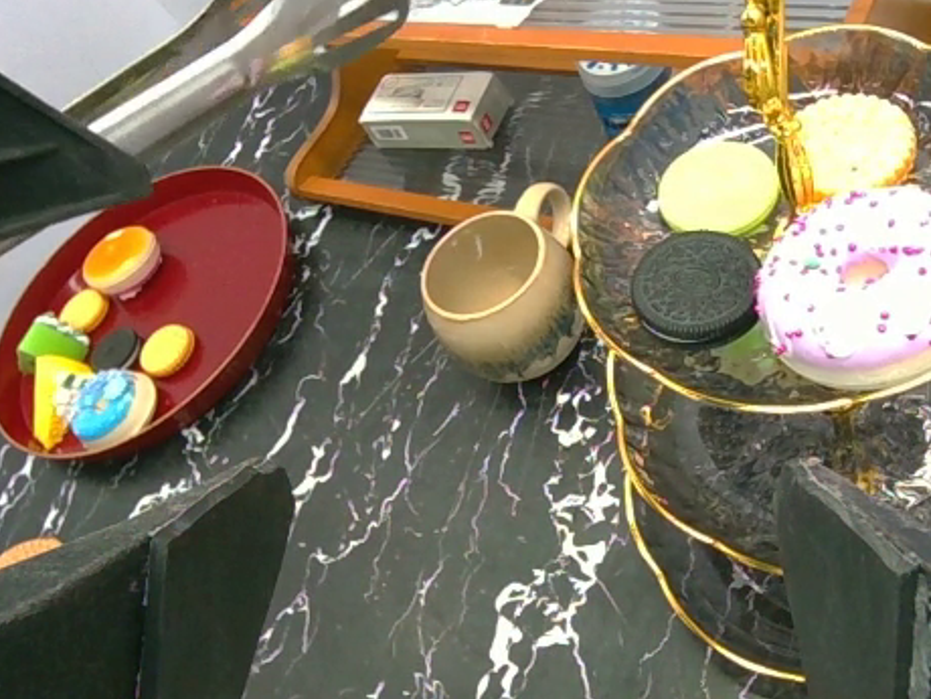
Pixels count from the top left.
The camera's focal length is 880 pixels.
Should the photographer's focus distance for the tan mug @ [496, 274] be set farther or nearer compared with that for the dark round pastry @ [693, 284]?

Farther

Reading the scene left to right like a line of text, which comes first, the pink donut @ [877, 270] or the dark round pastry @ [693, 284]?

The dark round pastry

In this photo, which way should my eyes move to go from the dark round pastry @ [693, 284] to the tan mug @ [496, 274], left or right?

Left

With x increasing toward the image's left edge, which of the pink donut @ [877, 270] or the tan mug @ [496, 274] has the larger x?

The tan mug

